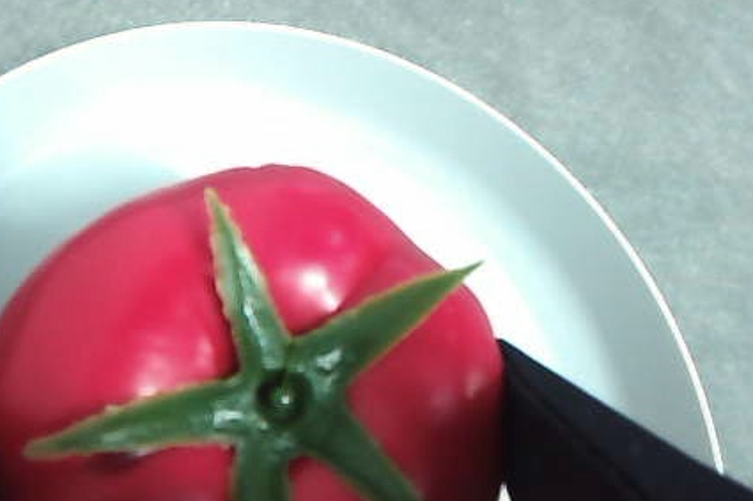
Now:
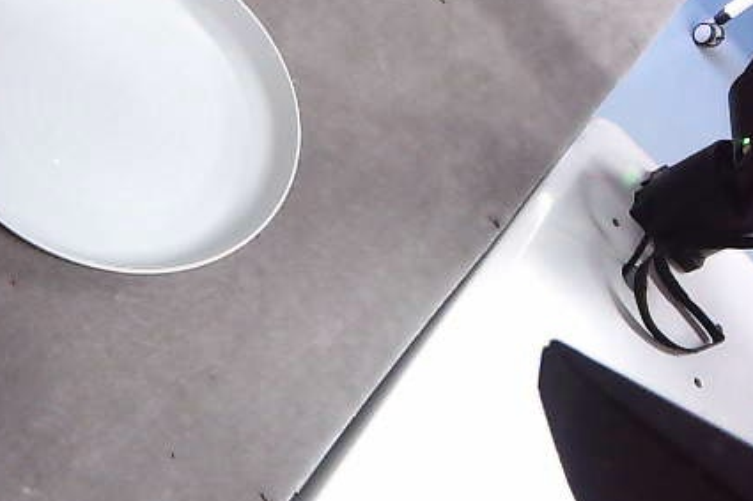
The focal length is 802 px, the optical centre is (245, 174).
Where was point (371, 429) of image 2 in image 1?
out of view
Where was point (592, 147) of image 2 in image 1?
out of view
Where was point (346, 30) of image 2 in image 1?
[636, 37]
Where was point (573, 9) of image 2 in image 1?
out of view
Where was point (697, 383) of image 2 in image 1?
out of view
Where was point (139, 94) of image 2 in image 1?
hidden
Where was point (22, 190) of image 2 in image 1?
out of view
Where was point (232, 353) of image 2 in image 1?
out of view
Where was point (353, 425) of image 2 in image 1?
out of view
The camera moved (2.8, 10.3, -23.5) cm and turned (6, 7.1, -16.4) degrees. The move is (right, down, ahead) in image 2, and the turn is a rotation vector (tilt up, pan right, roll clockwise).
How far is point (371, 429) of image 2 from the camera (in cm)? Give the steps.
In image 1: out of view, so can't triangulate
Depth by eye ≈ 38.2 cm
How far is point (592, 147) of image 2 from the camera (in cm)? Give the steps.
In image 1: out of view, so can't triangulate
Depth by eye ≈ 55.1 cm
